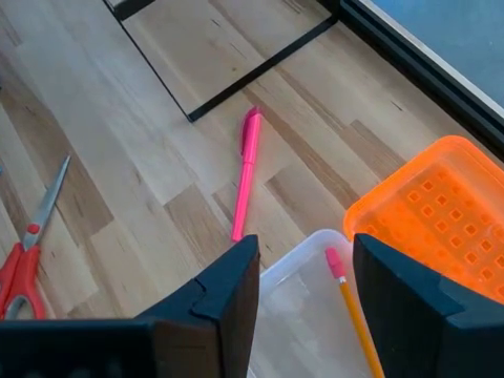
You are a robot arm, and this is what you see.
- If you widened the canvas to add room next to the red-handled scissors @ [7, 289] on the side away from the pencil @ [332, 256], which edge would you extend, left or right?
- left
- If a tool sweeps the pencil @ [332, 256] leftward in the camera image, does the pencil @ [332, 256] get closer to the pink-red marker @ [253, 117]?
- yes
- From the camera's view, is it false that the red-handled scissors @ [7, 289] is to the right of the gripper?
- yes
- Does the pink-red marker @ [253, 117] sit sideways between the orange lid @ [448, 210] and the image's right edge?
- no
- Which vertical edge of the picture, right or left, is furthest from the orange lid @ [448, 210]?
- left
